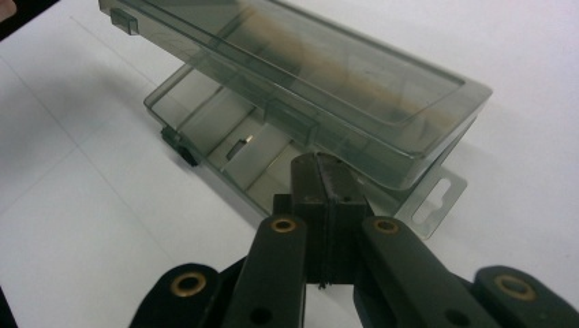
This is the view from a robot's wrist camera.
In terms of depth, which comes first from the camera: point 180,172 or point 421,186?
Point 421,186.
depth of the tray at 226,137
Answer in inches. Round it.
10 inches.
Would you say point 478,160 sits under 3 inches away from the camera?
No.
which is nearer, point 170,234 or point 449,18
Point 170,234.
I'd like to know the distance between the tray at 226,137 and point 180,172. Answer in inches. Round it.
2 inches.
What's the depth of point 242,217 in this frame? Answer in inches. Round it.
9 inches.
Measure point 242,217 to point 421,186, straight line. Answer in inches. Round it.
5 inches.
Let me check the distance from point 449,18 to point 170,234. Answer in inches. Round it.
12 inches.
